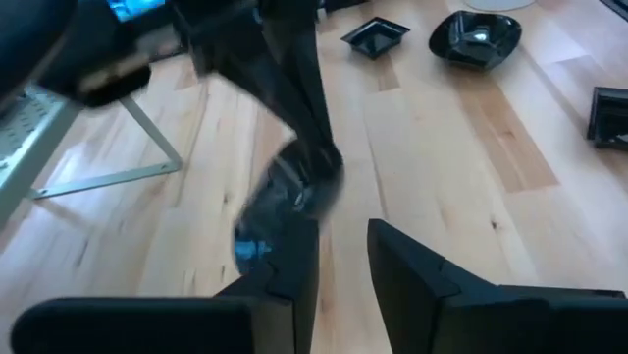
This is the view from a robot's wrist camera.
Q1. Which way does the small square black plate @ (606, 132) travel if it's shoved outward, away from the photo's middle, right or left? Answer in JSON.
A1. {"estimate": "right"}

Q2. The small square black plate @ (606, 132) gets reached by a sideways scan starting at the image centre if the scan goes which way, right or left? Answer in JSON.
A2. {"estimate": "right"}

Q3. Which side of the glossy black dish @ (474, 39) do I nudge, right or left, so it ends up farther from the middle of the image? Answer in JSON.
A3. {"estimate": "left"}

